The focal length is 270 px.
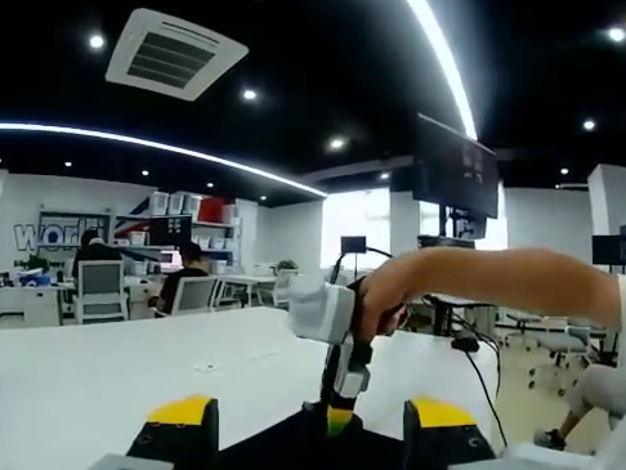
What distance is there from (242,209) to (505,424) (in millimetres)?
6123

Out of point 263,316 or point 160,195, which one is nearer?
point 263,316

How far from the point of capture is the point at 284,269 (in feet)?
14.157

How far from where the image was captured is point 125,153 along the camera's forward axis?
382.6 cm

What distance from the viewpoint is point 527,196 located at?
11.722 feet

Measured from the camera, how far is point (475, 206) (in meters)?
1.052

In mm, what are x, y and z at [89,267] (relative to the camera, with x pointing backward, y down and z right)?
(-1647, 186, -1823)

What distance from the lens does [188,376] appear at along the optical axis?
48.0 cm

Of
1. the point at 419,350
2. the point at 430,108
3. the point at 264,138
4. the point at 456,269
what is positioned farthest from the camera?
the point at 264,138

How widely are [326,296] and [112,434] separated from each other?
14.64 inches

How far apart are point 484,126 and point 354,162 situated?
2.419m

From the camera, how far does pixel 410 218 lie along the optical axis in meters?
5.173

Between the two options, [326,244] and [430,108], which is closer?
[430,108]

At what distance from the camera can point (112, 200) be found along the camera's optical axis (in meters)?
4.128

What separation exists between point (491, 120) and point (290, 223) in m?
4.851

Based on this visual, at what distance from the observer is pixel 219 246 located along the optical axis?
5.596 m

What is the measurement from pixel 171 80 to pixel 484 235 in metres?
2.669

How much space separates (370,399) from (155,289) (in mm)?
2556

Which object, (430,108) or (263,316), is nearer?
(263,316)

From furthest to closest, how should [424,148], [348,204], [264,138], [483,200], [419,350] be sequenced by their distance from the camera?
[348,204]
[264,138]
[483,200]
[424,148]
[419,350]

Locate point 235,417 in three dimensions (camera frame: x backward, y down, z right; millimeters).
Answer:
(-348, 287, -127)

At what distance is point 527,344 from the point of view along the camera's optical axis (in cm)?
263.0

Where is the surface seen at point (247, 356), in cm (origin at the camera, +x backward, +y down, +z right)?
(-65.2, 31.6, -17.4)
